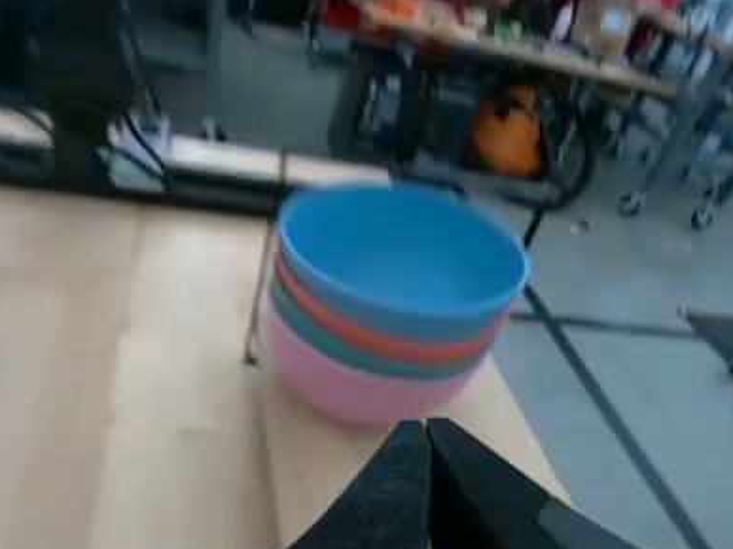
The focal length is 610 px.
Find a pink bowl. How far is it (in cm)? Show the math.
Location: (364, 398)
Endpoints: (265, 347), (443, 402)
Apparent size = √((443 − 265)² + (402 − 347)²) = 186 px
True size ≈ 11.7 cm
Depth = focal length × true size ÷ apparent size = 610 × 11.7 ÷ 186 = 38.4 cm
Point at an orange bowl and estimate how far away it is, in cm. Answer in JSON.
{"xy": [415, 353], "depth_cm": 32.9}
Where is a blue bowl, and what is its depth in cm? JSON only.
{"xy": [402, 258], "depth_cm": 42.5}
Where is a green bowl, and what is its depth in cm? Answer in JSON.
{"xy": [330, 345], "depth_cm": 33.5}
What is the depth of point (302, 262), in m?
0.325
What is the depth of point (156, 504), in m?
0.373
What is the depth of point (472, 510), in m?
0.072
